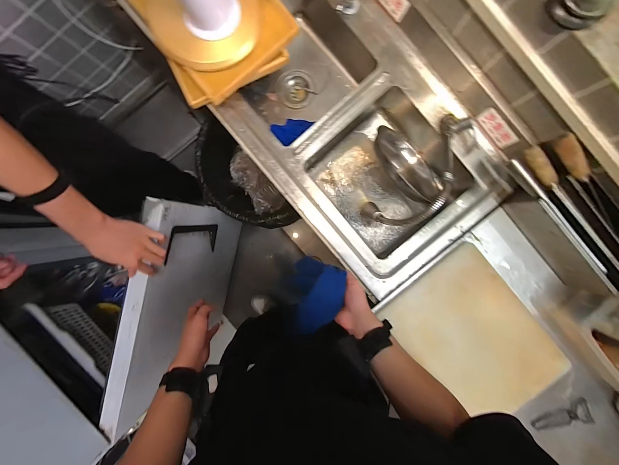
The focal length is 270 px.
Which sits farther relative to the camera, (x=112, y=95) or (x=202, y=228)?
(x=112, y=95)

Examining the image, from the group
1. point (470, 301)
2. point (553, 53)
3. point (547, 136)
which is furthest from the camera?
point (470, 301)

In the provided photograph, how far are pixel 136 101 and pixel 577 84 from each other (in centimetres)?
166.7

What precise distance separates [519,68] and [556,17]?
99 mm

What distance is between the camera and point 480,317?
2.294ft

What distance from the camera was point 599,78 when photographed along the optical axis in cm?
42.4

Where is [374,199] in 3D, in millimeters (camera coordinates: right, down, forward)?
(181, -92, 751)

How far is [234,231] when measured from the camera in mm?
1288

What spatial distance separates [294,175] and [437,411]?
21.33 inches

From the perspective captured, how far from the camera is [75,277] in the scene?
1.067m

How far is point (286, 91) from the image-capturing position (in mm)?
828

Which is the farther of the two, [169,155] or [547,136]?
[169,155]

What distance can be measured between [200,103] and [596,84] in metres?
0.749

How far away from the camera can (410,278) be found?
682mm

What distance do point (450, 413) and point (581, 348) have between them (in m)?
0.531

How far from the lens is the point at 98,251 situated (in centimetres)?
50.9

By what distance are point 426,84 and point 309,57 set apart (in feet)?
1.186

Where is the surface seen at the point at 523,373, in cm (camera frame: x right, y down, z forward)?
(55.4, 36.6, 70.2)

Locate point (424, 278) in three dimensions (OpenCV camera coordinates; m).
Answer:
(0.295, 0.117, 0.693)

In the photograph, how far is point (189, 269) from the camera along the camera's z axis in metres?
0.836

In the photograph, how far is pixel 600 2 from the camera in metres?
0.380

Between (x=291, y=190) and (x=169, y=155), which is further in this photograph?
(x=169, y=155)

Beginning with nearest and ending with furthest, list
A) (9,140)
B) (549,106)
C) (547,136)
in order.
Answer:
(9,140), (549,106), (547,136)
